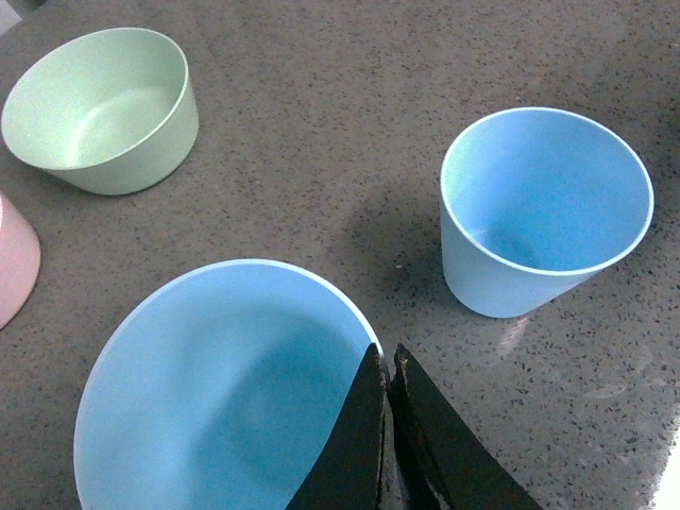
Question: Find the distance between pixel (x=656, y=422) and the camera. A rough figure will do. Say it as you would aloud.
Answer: Eight inches

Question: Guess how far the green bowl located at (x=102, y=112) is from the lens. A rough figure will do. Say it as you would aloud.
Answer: Twelve inches

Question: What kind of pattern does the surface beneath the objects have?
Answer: It has a fine speckled pattern of dark and light flecks.

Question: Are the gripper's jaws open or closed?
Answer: The gripper looks closed, with its two dark fingers together at the tips.

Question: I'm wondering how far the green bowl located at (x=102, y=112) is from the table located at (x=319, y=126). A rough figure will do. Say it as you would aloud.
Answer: Six inches

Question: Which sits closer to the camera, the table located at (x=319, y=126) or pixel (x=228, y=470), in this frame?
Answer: Pixel (x=228, y=470)

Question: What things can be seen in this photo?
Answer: A pale green cup or bowl, a light blue bowl, a light blue cup, part of a pink container and a dark gripper are on or above a grey-brown surface.

